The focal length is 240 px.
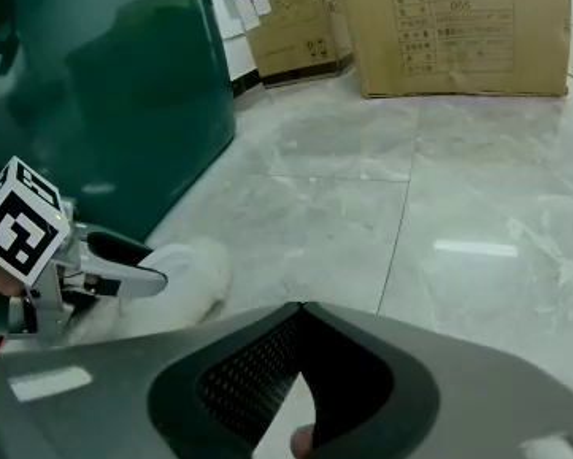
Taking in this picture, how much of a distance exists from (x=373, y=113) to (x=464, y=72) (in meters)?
0.252

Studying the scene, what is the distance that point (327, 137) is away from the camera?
20.09 inches

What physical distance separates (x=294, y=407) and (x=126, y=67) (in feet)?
1.792

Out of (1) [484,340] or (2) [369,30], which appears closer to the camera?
(1) [484,340]

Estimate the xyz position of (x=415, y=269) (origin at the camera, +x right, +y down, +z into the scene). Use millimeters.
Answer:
(140, 47, 244)

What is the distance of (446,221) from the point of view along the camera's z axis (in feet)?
0.862

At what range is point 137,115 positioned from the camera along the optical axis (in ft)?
1.247

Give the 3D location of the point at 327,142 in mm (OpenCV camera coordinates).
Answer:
(91, -192, 498)

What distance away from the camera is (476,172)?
0.950ft

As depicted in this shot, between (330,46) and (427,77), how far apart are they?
53.6 cm

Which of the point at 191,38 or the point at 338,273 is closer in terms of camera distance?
the point at 338,273

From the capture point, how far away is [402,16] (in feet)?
1.241

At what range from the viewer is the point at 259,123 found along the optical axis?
73.7 cm

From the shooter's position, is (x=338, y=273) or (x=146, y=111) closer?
(x=338, y=273)

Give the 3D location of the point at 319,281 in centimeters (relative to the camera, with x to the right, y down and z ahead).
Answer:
(3.8, 6.2, 27.8)

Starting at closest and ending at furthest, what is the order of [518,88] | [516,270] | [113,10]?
[516,270] → [113,10] → [518,88]

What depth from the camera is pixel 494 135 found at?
322 millimetres

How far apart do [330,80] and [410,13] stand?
538 millimetres

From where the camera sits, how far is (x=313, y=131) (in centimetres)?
56.0

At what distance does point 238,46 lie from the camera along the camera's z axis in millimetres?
1137

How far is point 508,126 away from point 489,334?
40.8cm

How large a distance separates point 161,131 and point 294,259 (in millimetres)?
382

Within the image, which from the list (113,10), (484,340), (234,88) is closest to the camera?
(484,340)
